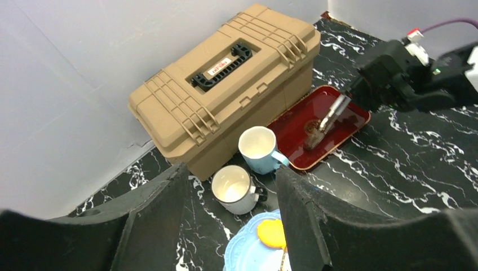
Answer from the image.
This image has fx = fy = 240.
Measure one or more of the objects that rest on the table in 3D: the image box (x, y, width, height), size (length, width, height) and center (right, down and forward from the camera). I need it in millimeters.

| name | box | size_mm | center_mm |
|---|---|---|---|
| white mug | [211, 165, 56, 50] | [102, 83, 95] | [1, 132, 546] |

